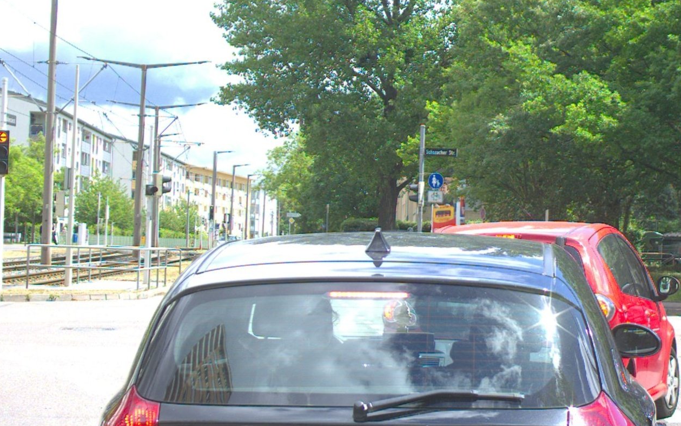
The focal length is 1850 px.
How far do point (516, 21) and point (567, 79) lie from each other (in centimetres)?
749

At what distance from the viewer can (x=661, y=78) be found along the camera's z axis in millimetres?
46341

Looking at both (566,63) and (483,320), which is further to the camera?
(566,63)

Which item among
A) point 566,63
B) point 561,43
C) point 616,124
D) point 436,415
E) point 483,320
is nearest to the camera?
point 436,415

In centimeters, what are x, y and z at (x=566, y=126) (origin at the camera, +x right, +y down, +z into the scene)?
(610, -230, 5003)

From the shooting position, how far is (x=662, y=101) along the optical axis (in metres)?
44.5

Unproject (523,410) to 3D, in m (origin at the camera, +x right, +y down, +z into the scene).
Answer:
(0.45, 0.48, 4.57)

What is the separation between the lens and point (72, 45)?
63.7 meters

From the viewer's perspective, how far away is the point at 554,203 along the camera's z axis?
51.3 metres

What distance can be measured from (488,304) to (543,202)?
4543 cm

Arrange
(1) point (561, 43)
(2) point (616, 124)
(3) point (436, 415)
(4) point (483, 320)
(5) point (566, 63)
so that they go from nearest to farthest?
(3) point (436, 415) → (4) point (483, 320) → (2) point (616, 124) → (1) point (561, 43) → (5) point (566, 63)

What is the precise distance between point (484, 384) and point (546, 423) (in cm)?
59

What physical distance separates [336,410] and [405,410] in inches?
7.1

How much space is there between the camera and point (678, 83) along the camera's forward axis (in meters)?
43.9

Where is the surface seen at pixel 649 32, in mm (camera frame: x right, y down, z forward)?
(7696, -4470, 45985)

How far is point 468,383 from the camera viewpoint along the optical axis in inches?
200

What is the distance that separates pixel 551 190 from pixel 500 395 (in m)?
47.1

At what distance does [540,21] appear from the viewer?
2059 inches

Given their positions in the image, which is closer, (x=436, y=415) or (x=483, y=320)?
(x=436, y=415)

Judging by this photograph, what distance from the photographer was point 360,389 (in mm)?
5169

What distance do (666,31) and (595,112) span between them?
3.09 metres

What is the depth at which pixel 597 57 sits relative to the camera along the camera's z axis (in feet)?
179

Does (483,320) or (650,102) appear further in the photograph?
(650,102)
